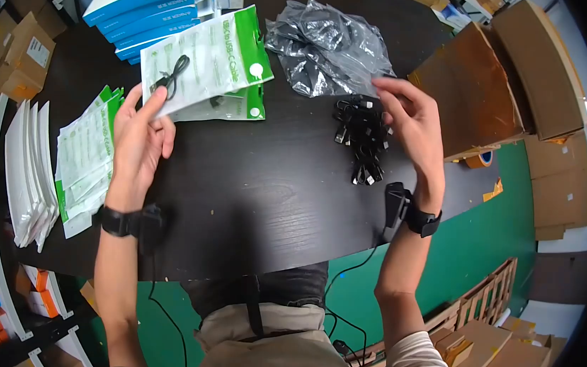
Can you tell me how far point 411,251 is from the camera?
290mm

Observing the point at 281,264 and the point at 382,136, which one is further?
the point at 382,136

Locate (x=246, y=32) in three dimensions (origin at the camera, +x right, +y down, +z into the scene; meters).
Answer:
(-0.052, -0.179, 0.211)

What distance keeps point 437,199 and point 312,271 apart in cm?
34.5

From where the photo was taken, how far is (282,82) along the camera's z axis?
368mm

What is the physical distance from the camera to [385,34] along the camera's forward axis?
6.691 ft

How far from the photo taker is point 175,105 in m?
0.226

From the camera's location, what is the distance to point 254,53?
0.702 feet

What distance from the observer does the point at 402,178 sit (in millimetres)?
395

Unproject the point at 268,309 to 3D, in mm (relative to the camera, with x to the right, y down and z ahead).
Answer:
(-45, 256, 391)

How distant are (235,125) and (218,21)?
0.171 meters

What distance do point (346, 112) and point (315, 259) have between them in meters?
0.264

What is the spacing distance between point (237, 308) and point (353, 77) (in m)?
0.511

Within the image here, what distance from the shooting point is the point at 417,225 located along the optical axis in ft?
0.860

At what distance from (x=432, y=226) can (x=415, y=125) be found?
138mm

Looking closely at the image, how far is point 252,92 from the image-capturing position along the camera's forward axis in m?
0.346

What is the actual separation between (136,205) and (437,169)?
0.370 m

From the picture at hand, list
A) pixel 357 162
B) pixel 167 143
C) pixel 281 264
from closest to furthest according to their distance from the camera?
pixel 167 143 < pixel 281 264 < pixel 357 162

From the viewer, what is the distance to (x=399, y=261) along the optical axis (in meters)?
0.305

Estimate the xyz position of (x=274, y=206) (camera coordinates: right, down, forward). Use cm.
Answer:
(-2.9, 3.6, 34.0)

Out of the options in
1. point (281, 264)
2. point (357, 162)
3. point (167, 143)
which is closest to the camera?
point (167, 143)

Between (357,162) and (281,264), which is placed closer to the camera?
(281,264)
